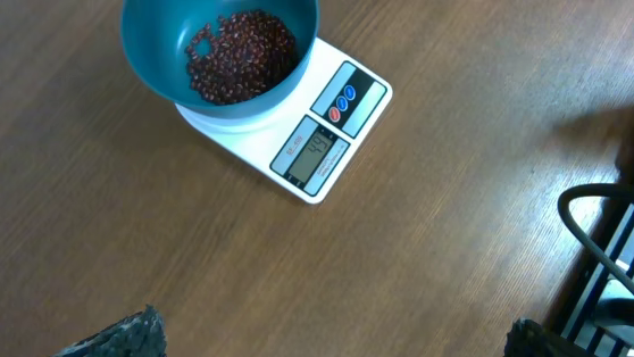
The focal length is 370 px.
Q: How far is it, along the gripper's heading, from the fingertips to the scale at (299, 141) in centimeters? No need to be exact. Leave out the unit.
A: 30
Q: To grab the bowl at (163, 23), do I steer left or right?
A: left
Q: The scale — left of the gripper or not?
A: yes
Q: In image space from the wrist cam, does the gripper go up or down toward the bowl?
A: up
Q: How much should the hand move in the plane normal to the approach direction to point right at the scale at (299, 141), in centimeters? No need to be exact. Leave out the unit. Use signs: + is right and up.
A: [-4, -4]
